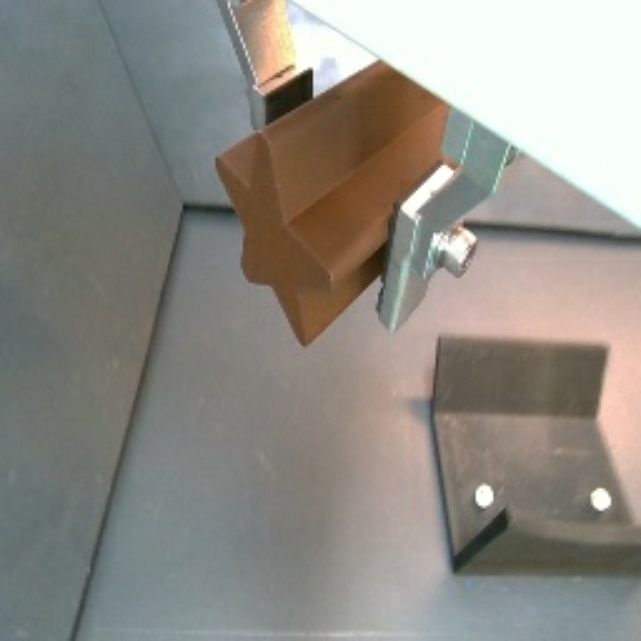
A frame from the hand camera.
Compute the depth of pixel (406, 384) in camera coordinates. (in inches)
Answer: Maybe 11.4 inches.
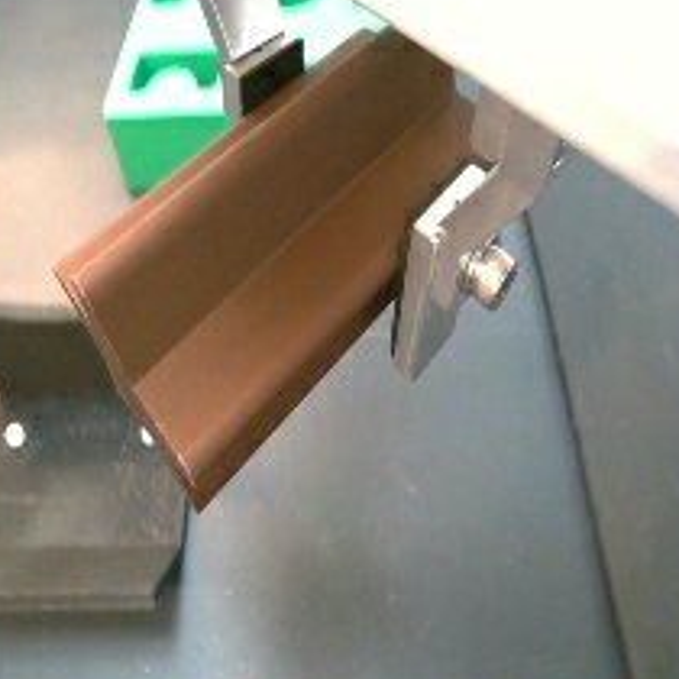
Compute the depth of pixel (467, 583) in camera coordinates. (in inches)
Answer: Maybe 9.5 inches.
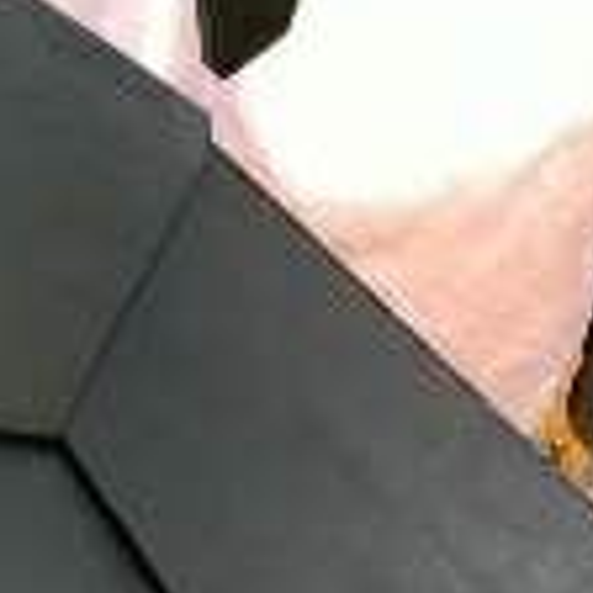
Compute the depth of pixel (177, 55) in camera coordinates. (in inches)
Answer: Maybe 32.1 inches.
